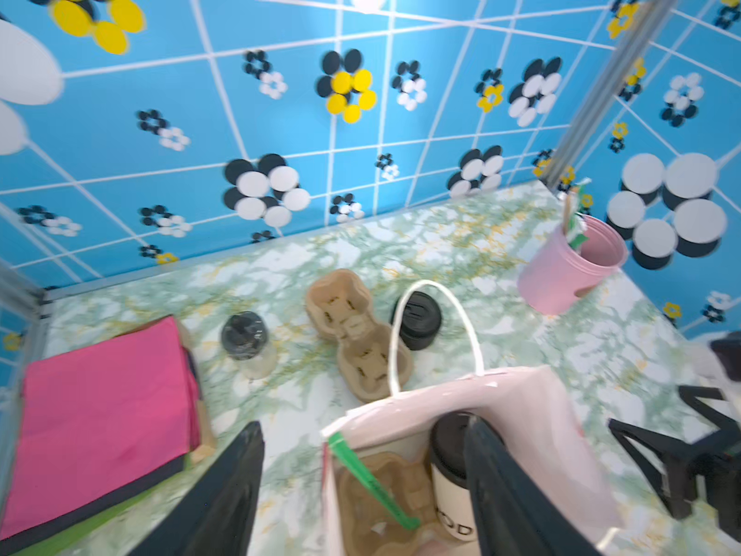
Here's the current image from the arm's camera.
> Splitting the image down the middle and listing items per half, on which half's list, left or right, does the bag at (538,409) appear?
Right
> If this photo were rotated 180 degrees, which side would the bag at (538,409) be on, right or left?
Left
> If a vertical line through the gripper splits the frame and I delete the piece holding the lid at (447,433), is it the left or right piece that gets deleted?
Right
